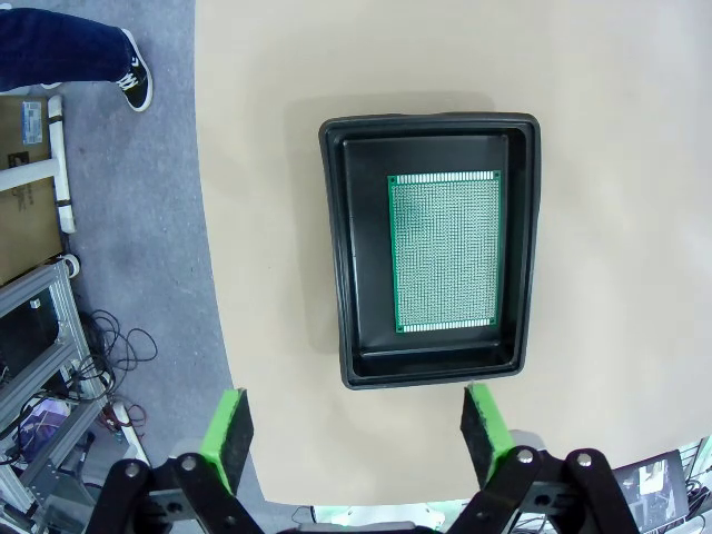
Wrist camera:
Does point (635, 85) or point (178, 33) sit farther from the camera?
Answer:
Point (178, 33) lies farther out.
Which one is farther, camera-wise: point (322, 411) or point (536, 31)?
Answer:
I'd go with point (322, 411).
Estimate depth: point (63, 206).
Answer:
It's 1109 mm away.
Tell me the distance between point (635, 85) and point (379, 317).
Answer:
Around 279 mm, point to point.
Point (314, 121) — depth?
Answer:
That's 252 mm.
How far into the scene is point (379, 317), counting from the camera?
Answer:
Around 300 mm.
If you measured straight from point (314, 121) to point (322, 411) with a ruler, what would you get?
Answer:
Around 237 mm, point to point.
